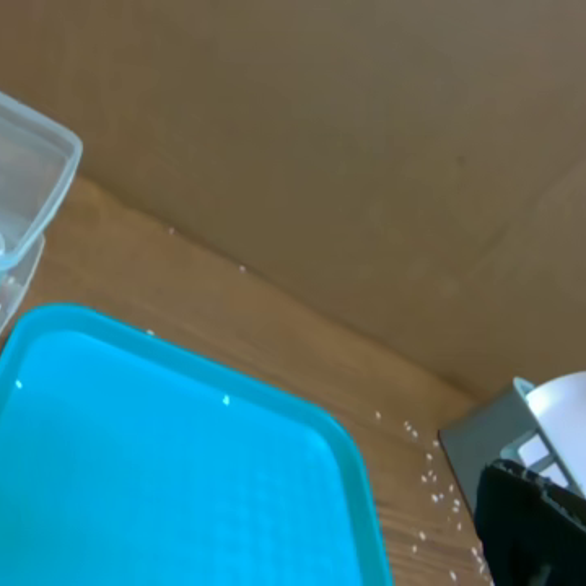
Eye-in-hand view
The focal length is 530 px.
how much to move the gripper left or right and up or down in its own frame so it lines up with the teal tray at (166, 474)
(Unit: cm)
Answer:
left 4.0; down 18.8
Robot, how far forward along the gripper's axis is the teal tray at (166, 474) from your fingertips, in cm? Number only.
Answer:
19.1
